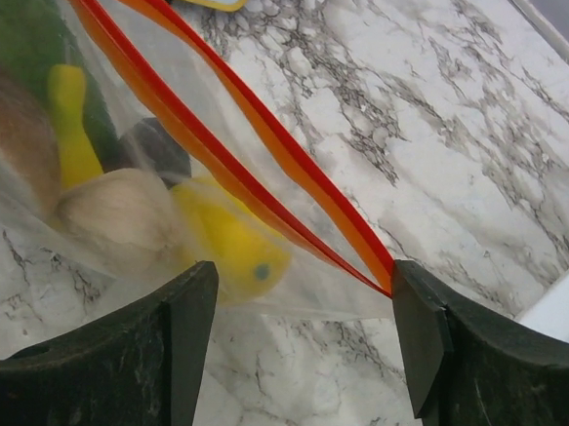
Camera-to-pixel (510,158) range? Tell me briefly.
420 mm or so.

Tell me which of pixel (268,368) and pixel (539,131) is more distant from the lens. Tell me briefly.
Pixel (539,131) is further away.

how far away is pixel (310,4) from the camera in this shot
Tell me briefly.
The depth is 481 mm.

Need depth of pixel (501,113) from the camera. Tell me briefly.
Roughly 448 mm.

